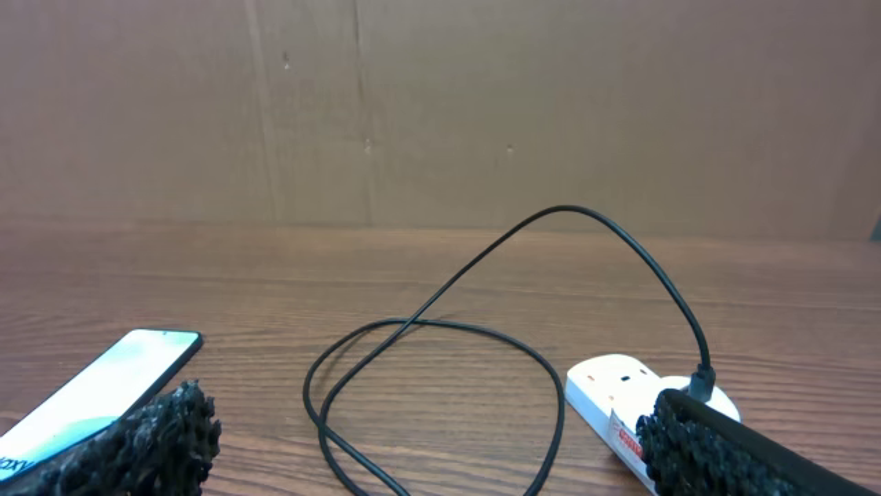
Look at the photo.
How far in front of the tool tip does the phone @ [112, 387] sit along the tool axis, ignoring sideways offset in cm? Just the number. 20.0
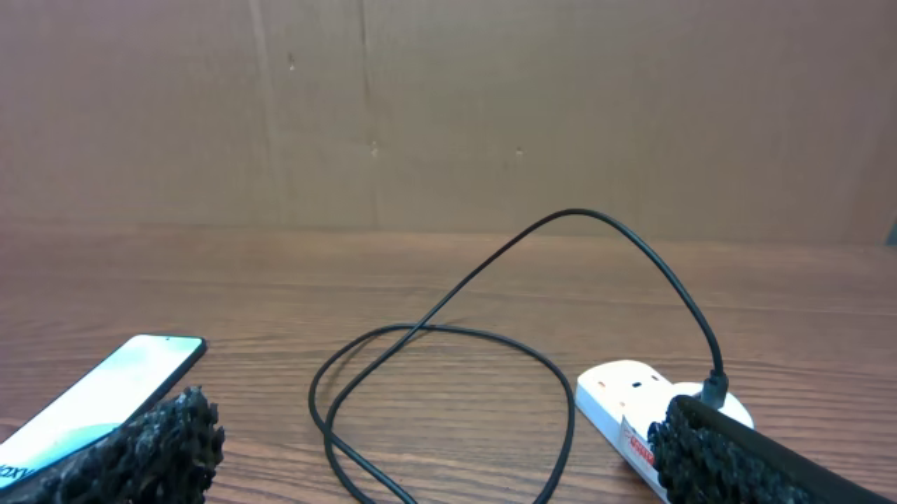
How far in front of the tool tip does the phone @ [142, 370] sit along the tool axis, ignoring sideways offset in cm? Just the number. 22.8
